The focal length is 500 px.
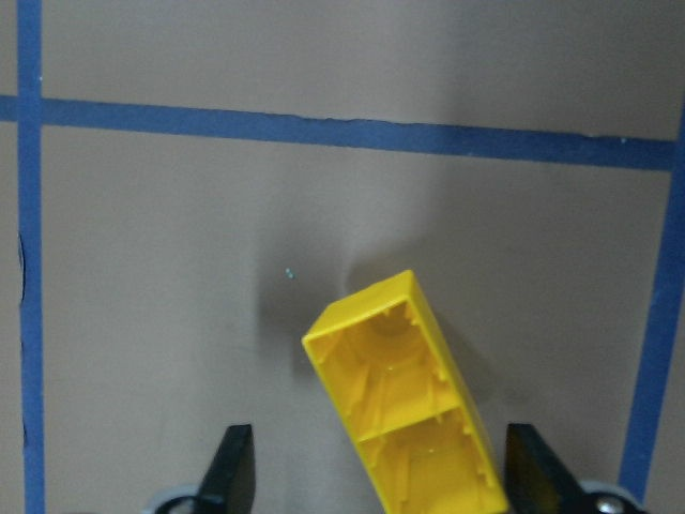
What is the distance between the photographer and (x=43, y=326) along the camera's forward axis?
0.205 metres

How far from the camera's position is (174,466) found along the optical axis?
0.210 metres

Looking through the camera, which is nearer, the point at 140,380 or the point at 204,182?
the point at 204,182

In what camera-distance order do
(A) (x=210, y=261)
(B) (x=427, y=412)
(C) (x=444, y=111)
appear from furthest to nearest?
(A) (x=210, y=261) > (C) (x=444, y=111) > (B) (x=427, y=412)

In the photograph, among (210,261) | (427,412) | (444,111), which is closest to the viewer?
(427,412)

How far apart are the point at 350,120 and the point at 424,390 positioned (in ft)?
0.302

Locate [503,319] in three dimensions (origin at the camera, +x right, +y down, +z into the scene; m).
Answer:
(0.054, 0.022, 0.176)

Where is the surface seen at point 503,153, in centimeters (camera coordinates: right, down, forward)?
(5.1, -3.4, 16.7)

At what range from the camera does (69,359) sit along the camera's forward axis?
207mm

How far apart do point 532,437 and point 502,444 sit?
63 millimetres

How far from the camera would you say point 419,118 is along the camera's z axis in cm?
16.9

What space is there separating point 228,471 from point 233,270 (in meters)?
0.087

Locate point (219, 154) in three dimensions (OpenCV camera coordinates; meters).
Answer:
(-0.048, -0.037, 0.181)

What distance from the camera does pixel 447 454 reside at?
15.6cm

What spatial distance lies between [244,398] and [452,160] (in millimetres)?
122

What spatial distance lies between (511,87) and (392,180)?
0.049 metres

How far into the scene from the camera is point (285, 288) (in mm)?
188

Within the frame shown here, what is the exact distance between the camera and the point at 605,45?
0.156 metres

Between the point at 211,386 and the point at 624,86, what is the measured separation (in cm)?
18.3

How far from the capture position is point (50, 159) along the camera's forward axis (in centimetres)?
19.0

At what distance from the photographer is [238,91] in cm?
17.6

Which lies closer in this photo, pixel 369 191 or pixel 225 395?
pixel 369 191

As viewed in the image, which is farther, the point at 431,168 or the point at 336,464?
the point at 336,464
